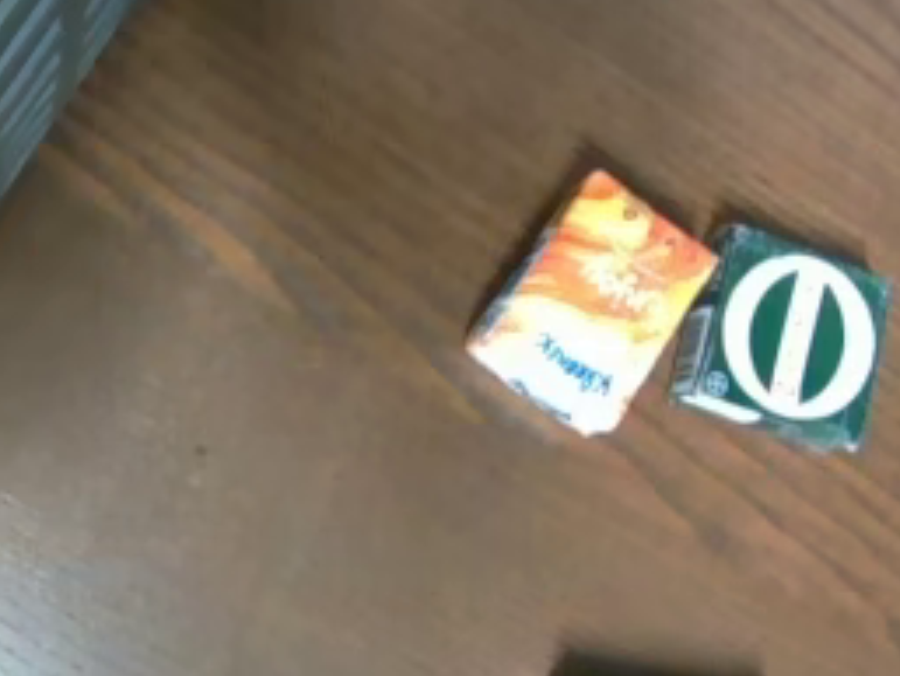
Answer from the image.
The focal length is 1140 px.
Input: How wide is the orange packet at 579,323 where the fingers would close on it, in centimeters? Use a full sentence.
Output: In reality, the orange packet at 579,323 is 5.3 cm wide.
